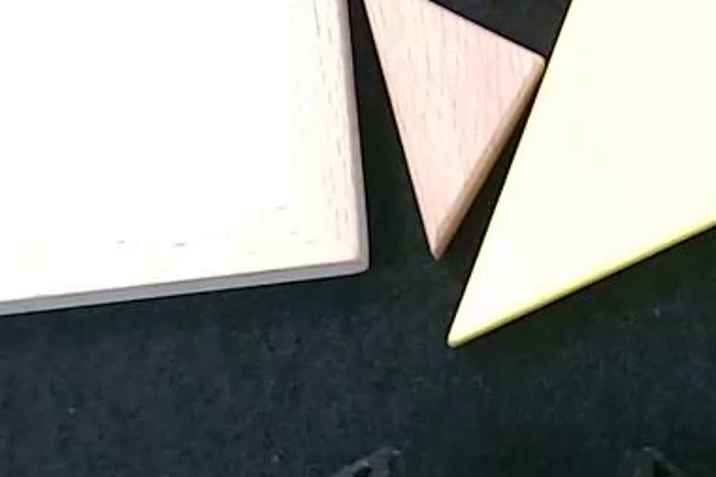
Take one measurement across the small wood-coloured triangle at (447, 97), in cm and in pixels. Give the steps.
Physical span ≈ 2.4 cm
Opposite edges: (394, 112), (541, 72)
Span in pixels = √((541 − 394)² + (112 − 72)²) = 152 px
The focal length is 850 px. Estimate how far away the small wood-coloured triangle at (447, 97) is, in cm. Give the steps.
Depth = focal length × physical span / span in pixels = 850 × 2.4 / 152 = 13.4 cm
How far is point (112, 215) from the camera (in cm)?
13.4
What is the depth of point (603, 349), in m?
0.133
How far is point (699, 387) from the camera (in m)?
0.132
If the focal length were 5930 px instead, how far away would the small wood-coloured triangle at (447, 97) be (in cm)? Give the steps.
Depth = focal length × physical span / span in pixels = 5930 × 2.4 / 152 = 93.6 cm
